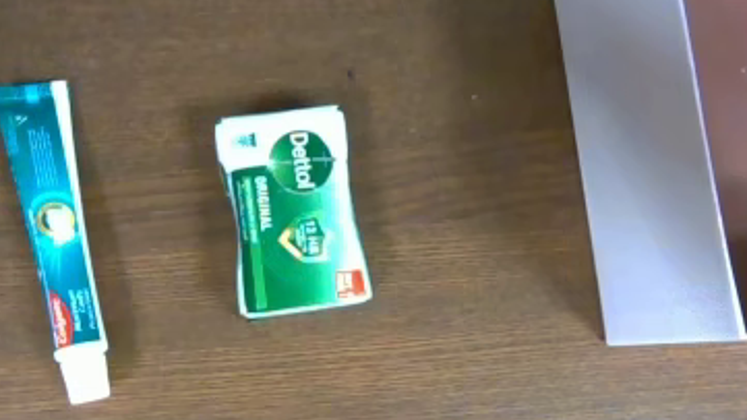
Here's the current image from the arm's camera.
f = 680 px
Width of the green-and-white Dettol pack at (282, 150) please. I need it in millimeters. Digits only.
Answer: 48
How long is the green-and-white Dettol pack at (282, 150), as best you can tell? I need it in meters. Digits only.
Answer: 0.085
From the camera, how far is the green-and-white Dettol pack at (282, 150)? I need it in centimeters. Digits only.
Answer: 28.5
